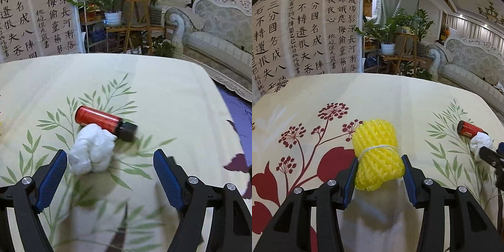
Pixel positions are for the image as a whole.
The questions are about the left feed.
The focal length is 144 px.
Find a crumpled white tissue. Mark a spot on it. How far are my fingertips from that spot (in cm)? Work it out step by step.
Where the fingertips would meet: at (112, 155), depth ≈ 12.9 cm
Crumpled white tissue: at (92, 151), depth ≈ 11.3 cm
Ahead = object depth - fingertip depth = 11.3 - 12.9 = -1.6 cm
Right of the fingertips ≈ -1.5 cm
Down from the fingertips ≈ -0.7 cm
Total distance = sqrt(ahead^2 + right^2 + down^2) = sqrt((-1.6)^2 + (-1.5)^2 + (-0.7)^2) = 2.3 cm
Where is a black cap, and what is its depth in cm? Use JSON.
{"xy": [127, 131], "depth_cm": 14.6}
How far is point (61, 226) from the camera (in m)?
0.094
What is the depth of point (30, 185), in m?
0.065
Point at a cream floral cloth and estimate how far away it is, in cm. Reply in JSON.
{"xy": [133, 81], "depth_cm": 23.4}
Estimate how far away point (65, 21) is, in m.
0.853
